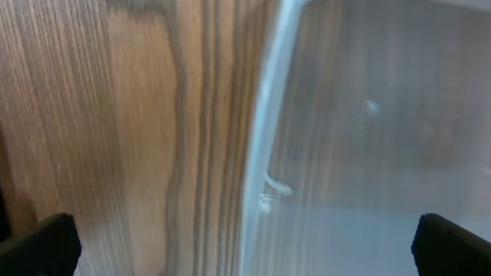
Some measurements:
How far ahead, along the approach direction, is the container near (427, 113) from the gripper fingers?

about 16.5 centimeters

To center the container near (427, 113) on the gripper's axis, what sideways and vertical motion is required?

right: 13.4 centimeters, down: 5.0 centimeters

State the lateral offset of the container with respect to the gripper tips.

right: 13.4 centimeters

